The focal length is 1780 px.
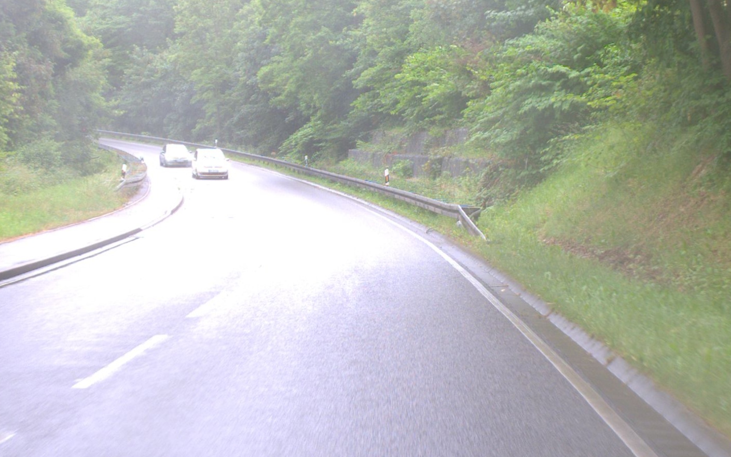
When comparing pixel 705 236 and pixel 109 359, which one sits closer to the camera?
pixel 109 359

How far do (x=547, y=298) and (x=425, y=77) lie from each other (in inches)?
1957

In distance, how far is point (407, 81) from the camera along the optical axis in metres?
73.5

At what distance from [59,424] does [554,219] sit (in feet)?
89.4

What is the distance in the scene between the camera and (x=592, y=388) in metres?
12.6

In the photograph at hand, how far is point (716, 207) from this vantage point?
91.0 feet

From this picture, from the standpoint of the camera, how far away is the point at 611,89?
42.4m

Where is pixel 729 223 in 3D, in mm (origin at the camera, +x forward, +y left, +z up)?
(26235, -5395, 66)

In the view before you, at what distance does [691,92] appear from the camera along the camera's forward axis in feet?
112

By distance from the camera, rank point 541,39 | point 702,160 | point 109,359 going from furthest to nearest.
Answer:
point 541,39
point 702,160
point 109,359

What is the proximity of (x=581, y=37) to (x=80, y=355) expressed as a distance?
3060 centimetres

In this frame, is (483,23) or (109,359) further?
(483,23)

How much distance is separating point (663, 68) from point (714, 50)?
137 inches

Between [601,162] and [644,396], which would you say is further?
[601,162]

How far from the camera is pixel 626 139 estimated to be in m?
37.2

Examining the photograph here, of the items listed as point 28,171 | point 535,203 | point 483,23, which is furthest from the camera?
point 28,171

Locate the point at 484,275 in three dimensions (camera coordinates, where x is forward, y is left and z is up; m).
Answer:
(25.15, -1.68, -0.66)

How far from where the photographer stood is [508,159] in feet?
153

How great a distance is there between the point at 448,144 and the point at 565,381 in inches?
2056

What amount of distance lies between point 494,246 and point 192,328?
48.4 ft

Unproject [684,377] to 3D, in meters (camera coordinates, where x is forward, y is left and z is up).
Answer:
(12.01, -2.16, -1.00)

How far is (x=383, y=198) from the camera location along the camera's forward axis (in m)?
65.9

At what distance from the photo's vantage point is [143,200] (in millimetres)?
55962
